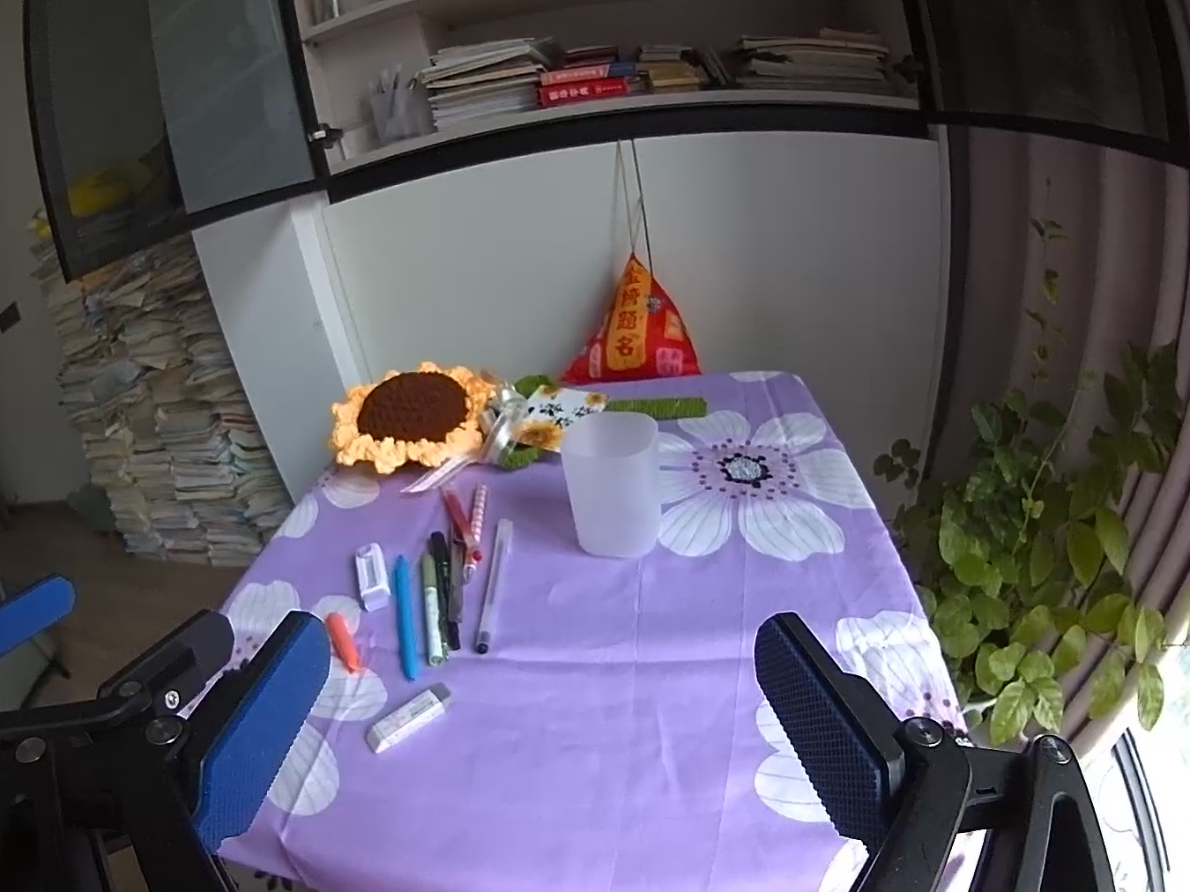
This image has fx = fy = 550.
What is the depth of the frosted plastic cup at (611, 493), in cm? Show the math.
Physical size ~ 11.3 cm
Edges: (607, 411), (614, 556)
Apparent size = sqrt((614 - 607)**2 + (556 - 411)**2) = 145 px
Distance from the camera = focal length * physical size / apparent size = 550 * 11.3 / 145 = 42.9 cm
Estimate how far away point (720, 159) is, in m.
0.685
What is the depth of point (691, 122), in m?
0.674
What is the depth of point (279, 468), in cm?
103.4
